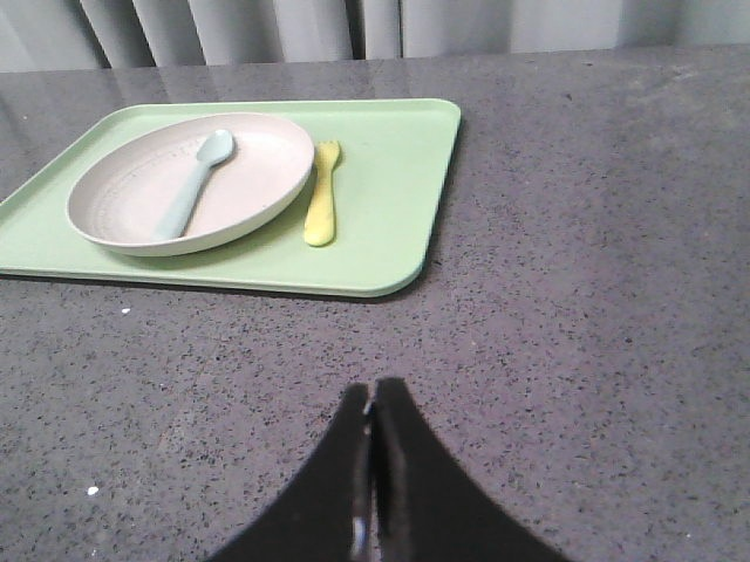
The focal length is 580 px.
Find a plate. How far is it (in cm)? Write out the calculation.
Pixel: (118, 201)
Edges: (70, 221), (313, 151)
Size in the image = √((313 − 70)² + (221 − 151)²) = 253 px
Actual size ≈ 19.1 cm
Distance = focal length × actual size / size in the image = 580 × 19.1 / 253 = 43.8 cm
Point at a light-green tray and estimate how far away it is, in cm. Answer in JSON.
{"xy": [396, 141], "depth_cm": 51.4}
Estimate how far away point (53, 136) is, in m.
0.62
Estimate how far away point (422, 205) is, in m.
0.43
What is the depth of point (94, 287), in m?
0.41
